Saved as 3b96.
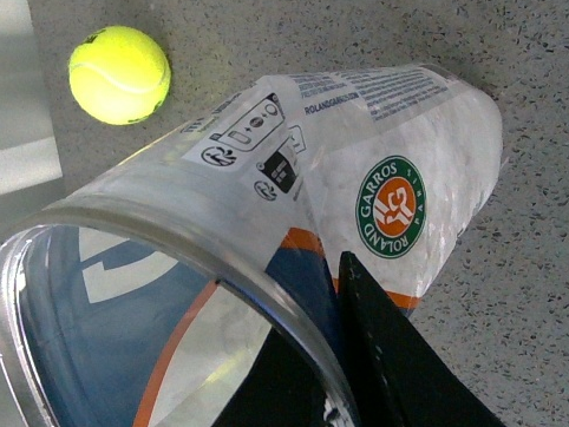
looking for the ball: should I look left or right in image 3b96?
left

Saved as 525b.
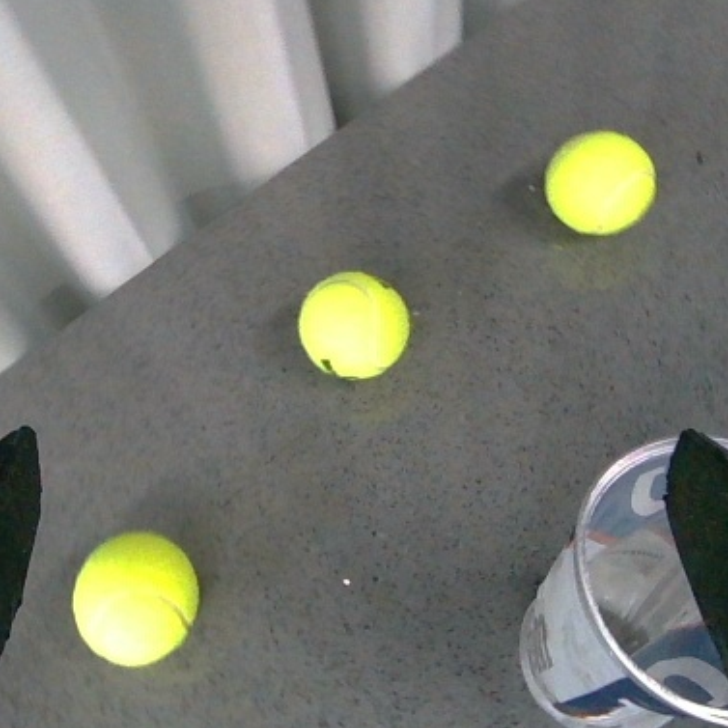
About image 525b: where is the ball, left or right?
left

